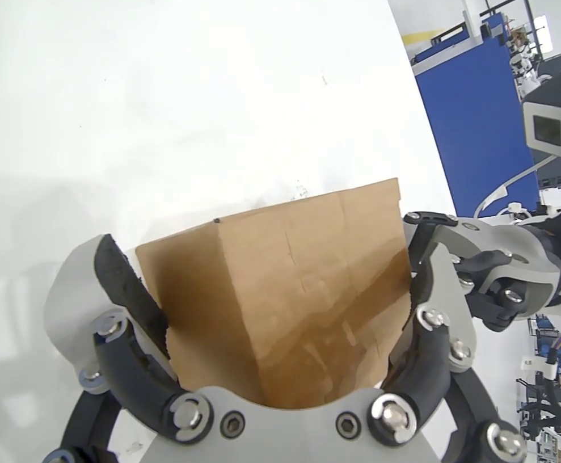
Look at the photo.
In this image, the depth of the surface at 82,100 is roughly 13 centimeters.
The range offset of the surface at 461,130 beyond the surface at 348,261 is 82 centimeters.
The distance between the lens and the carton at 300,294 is 9 centimeters.
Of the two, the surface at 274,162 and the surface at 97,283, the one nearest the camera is the surface at 97,283.
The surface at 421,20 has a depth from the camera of 287 centimeters.
